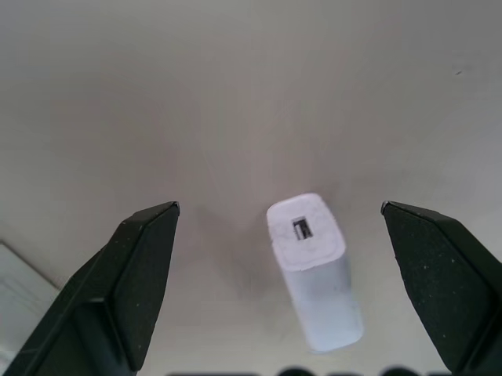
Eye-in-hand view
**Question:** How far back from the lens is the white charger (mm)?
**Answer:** 92 millimetres.

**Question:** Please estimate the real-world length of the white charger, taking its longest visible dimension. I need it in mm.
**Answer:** 58 millimetres.

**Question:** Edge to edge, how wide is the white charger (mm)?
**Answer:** 21 millimetres.

